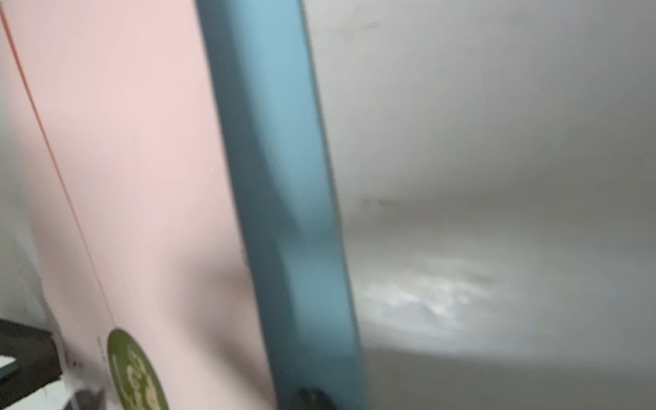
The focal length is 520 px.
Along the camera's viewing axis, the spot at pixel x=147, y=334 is 13 cm out.
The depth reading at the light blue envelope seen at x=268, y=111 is 9 cm.
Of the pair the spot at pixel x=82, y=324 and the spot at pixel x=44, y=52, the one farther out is the spot at pixel x=82, y=324.
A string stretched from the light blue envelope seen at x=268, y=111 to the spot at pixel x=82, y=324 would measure 11 cm.
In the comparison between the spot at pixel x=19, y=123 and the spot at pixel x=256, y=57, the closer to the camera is the spot at pixel x=256, y=57.
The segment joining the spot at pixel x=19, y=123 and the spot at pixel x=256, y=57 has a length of 11 cm.
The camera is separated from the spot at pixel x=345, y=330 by 10 cm.
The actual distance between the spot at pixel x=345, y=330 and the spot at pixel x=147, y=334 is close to 6 cm.
